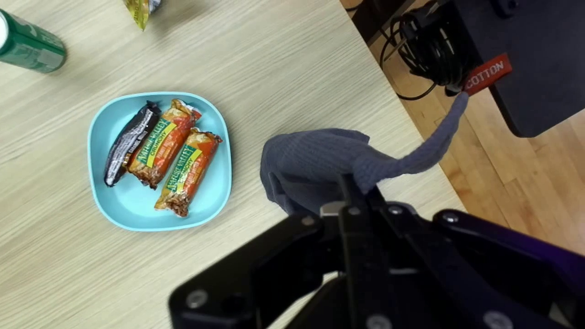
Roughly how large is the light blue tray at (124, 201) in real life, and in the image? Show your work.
True span ≈ 18.6 cm
Opposite edges: (88, 165), (230, 157)
Apparent span = √((230 − 88)² + (165 − 157)²) = 142 px
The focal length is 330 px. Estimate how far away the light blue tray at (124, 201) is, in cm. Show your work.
Depth = focal length × true span / apparent span = 330 × 18.6 / 142 = 43.2 cm
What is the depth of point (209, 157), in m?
0.462
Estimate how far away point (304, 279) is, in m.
0.119
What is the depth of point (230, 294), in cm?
8.5
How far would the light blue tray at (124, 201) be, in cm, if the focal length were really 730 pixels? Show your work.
Depth = focal length × true span / apparent span = 730 × 18.6 / 142 = 95.6 cm
